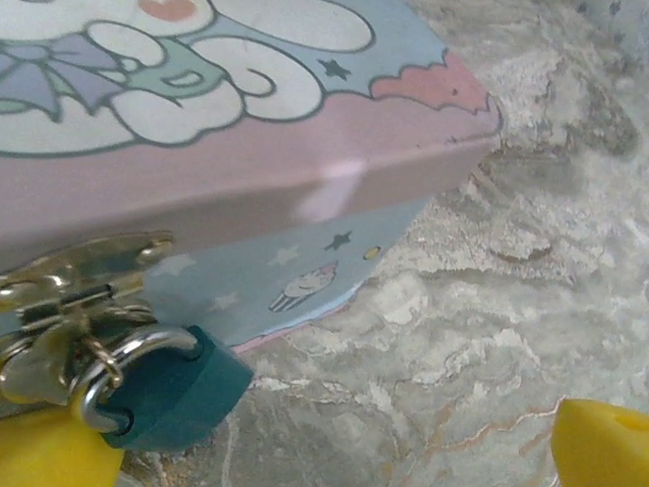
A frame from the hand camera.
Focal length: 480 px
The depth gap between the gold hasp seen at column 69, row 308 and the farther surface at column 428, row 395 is 3 inches.
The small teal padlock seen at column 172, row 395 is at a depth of 3 inches.
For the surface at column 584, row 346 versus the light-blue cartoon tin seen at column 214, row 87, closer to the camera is the light-blue cartoon tin seen at column 214, row 87.
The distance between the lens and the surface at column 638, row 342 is 8 inches.
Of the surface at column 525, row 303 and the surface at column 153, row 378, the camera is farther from the surface at column 525, row 303.
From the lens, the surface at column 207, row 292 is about 3 inches away.
